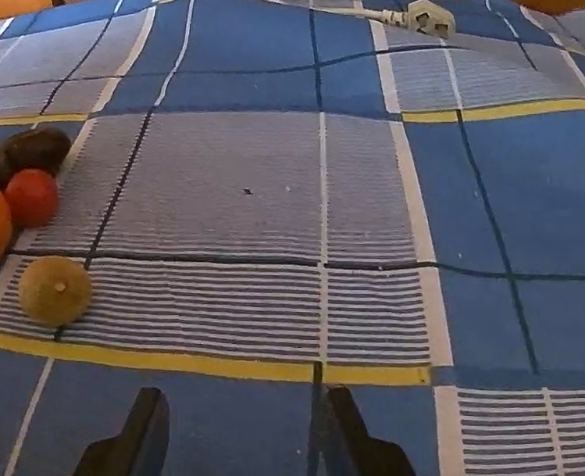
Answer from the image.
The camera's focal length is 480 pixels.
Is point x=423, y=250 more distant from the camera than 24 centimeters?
No
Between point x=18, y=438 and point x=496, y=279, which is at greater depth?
point x=496, y=279
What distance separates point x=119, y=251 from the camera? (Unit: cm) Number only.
18.6
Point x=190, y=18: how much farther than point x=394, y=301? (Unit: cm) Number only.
16.0
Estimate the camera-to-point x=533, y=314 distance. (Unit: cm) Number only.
16.4
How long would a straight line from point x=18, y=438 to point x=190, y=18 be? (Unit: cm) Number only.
30.7
